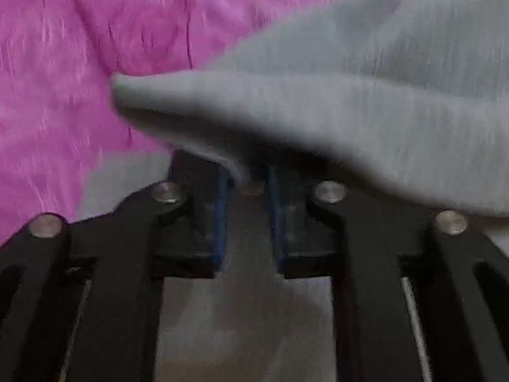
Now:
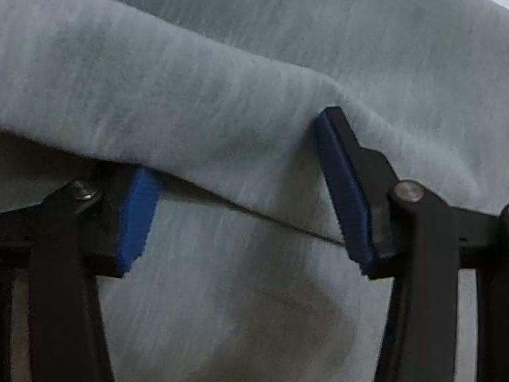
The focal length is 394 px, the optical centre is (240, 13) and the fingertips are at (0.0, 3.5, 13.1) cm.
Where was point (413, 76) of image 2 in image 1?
out of view
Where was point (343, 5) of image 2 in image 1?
[495, 36]
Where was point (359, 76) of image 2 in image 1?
out of view
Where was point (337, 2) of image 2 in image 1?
[491, 35]
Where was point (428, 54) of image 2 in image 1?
out of view
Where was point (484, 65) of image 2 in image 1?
out of view
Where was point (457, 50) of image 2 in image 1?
out of view
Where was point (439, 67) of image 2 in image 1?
out of view
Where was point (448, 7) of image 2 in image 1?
out of view
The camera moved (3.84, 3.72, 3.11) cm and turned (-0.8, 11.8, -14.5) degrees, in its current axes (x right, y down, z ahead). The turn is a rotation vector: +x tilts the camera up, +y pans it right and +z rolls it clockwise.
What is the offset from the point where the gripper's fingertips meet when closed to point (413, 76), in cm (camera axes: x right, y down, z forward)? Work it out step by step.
Same point in image 1: out of view, so can't triangulate
Estimated depth ~ 14.6 cm
Right of the camera ~ 6.9 cm
Down from the camera ~ 2.5 cm
From the fingertips = (right, down, depth) - fingertips = (6.9, 2.5, 14.6) - (0.0, 3.5, 13.1) = (6.9, -1.0, 1.5) cm
Is that point where the fingertips would close? no
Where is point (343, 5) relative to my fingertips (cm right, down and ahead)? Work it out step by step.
Same point in image 1: (495, 36)
Lens distortion: too large to triangulate
Estimated depth ~ 14.3 cm
Right of the camera = (x - centre x) * depth / focal length = (343 - 240) * 14.3 / 394 = 3.7 cm
Down from the camera = (y - centre y) * depth / focal length = (5 - 13) * 14.3 / 394 = -0.3 cm
From the fingertips = (right, down, depth) - fingertips = (3.7, -0.3, 14.3) - (0.0, 3.5, 13.1) = (3.7, -3.8, 1.2) cm
Is that point where the fingertips would close? no
